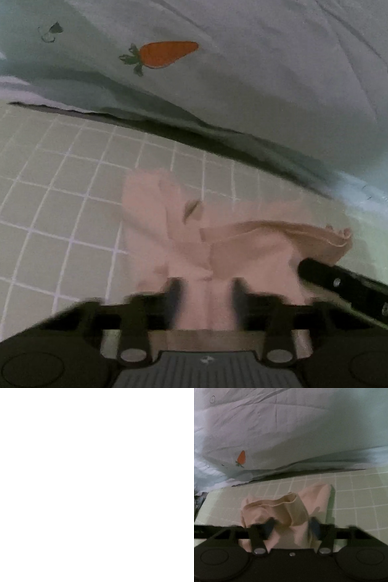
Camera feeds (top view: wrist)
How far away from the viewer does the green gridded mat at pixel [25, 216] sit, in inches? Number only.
7

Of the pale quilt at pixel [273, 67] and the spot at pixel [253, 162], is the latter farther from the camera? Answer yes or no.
yes

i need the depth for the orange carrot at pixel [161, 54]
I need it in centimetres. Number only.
21

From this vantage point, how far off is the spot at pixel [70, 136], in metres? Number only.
0.25

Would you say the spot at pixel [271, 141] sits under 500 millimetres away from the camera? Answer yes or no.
yes

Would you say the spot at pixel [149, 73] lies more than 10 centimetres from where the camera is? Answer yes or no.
yes

